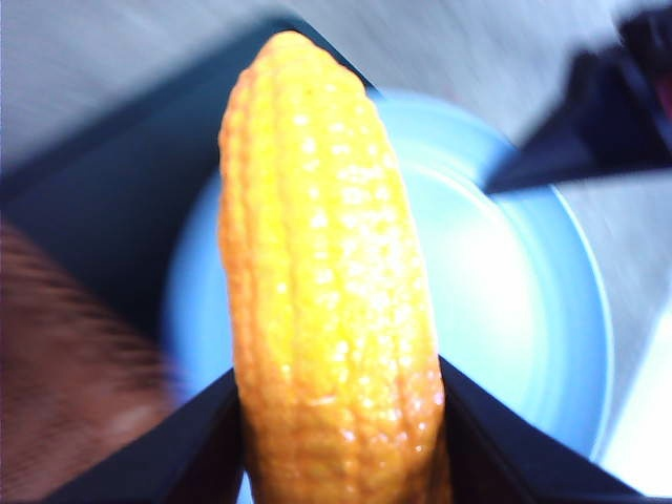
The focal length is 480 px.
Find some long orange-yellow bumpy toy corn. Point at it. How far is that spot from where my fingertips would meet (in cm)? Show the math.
Where the fingertips would meet: at (347, 367), depth ~ 12.3 cm
Long orange-yellow bumpy toy corn: at (337, 361), depth ~ 8.6 cm
Ahead = object depth - fingertip depth = 8.6 - 12.3 = -3.7 cm
Right of the fingertips ~ -0.2 cm
Down from the fingertips ~ -1.0 cm
Straight-line distance = sqrt(ahead**2 + right**2 + down**2) = sqrt((-3.7)**2 + (-0.2)**2 + (-1.0)**2) = 3.8 cm
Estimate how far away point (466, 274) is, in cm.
26.1
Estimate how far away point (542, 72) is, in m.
0.484
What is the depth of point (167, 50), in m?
0.351
